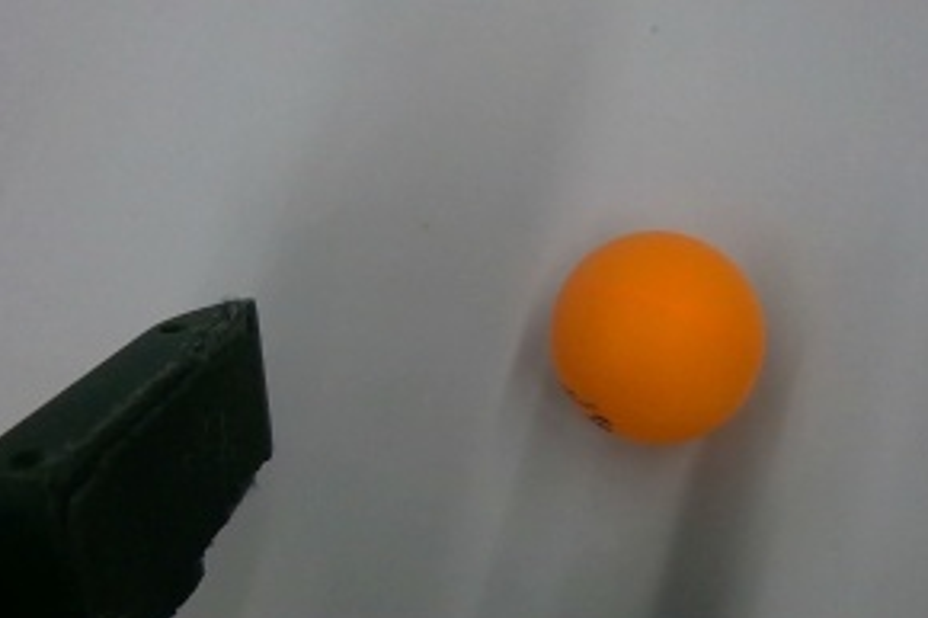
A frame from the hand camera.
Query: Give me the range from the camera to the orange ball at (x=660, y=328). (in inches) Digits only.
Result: 4.5
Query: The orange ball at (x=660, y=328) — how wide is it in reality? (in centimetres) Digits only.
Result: 3.7
